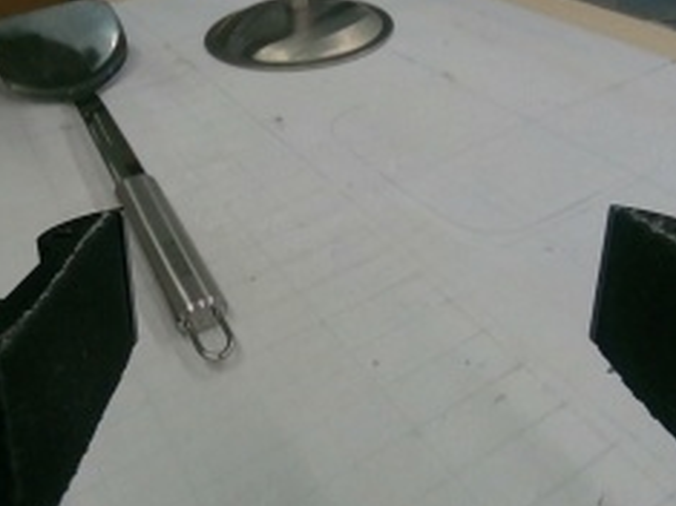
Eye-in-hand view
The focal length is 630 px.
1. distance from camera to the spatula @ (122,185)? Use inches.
Looks like 11.7 in.
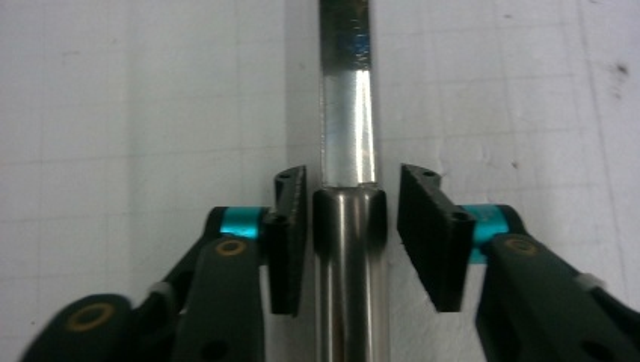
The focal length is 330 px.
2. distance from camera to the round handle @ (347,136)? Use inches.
Looks like 3.7 in.
